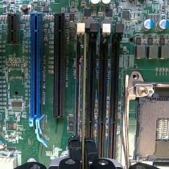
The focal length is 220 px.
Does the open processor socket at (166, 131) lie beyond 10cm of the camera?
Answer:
yes
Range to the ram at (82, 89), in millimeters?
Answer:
about 192mm
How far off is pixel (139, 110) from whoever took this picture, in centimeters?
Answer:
about 19.7cm
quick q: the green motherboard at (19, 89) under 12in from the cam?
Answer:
yes
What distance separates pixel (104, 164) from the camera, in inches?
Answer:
about 4.4in
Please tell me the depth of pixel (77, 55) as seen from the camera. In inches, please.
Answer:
about 7.5in
